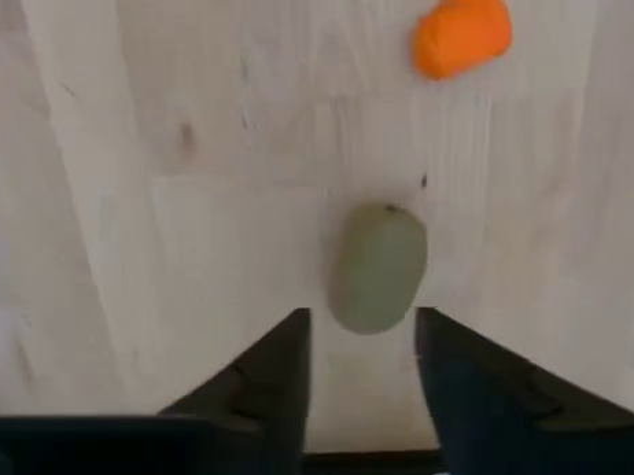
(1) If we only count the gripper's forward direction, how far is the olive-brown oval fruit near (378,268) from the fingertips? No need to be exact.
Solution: 11cm ahead.
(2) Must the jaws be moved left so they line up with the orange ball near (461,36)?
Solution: No
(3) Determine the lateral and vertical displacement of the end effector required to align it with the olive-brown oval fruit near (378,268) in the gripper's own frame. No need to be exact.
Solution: You'd move 2cm to the right and 3cm down.
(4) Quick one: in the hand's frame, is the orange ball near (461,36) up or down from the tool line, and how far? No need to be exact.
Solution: Shift 7cm up.
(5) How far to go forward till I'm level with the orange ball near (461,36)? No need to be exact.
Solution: That'd be 11cm.
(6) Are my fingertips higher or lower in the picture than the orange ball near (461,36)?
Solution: The fingertips are lower in the picture.
